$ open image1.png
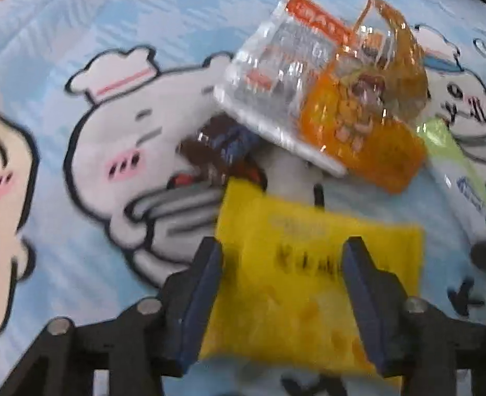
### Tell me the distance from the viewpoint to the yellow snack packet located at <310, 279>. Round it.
0.12 m

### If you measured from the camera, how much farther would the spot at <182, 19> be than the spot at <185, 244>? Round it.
0.07 m

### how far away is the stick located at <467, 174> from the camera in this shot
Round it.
0.15 m

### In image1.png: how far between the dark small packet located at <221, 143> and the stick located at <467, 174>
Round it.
0.14 m

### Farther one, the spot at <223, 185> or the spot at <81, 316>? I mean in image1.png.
The spot at <223, 185>

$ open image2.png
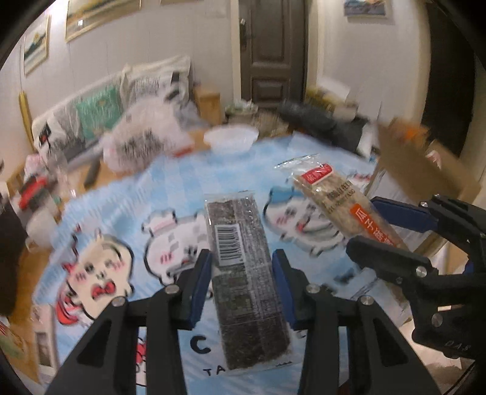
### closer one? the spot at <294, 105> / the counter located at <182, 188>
The counter located at <182, 188>

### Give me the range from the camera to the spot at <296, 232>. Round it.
0.27 m

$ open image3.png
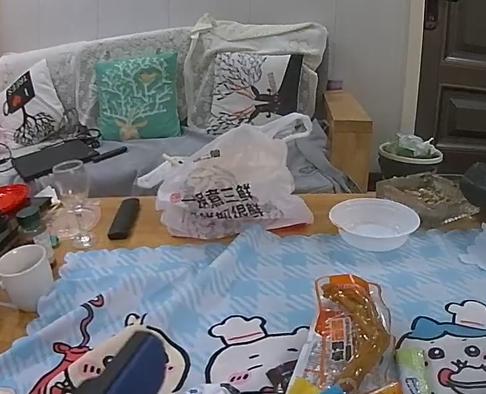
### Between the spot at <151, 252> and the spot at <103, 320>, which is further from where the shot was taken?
The spot at <151, 252>

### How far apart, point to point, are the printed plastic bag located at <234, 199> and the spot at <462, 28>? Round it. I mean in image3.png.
1.92 m

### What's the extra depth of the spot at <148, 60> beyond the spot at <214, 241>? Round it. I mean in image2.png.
0.94 m

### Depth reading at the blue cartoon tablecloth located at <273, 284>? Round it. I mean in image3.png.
0.52 m

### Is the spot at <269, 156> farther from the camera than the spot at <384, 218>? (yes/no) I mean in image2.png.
Yes

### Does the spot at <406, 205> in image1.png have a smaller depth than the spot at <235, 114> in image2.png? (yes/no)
Yes

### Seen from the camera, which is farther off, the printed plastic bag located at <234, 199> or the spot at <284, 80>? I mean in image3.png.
The spot at <284, 80>

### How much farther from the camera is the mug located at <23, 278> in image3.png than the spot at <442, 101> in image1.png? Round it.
0.25 m

